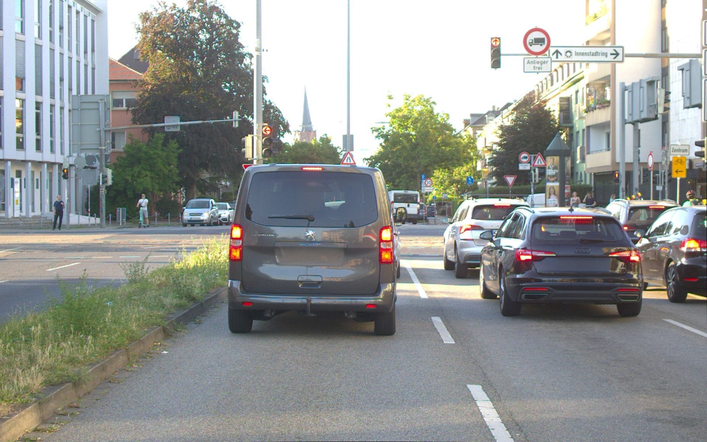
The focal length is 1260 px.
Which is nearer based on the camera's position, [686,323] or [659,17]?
[686,323]

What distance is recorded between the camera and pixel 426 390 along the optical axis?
10.2 m

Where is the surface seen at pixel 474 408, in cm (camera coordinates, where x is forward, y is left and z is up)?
(939, -91, -142)

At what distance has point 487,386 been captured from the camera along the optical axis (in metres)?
10.5

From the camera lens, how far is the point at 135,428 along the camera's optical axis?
8.32 m

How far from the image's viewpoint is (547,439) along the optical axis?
26.7 ft

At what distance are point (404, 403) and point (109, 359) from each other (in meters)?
2.66

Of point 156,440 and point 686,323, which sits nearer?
point 156,440

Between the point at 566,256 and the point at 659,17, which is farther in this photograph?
the point at 659,17

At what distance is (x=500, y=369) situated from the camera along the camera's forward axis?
453 inches

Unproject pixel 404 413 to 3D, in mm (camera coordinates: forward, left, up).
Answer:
(9191, -391, -1421)

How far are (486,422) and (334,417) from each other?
1.06 m

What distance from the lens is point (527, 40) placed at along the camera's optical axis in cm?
3263

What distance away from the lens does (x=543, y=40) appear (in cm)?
3266

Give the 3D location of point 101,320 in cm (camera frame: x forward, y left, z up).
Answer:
(1155, 229, -94)

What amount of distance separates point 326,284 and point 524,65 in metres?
20.3

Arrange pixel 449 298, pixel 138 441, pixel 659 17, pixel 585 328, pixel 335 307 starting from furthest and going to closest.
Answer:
pixel 659 17, pixel 449 298, pixel 585 328, pixel 335 307, pixel 138 441

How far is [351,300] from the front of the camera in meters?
13.3

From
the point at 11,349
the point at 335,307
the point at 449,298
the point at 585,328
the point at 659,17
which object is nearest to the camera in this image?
the point at 11,349

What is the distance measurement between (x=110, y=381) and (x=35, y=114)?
235 feet

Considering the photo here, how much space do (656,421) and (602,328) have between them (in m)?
6.46

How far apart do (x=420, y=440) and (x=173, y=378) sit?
3.10 meters

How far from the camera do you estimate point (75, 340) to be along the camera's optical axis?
11369mm
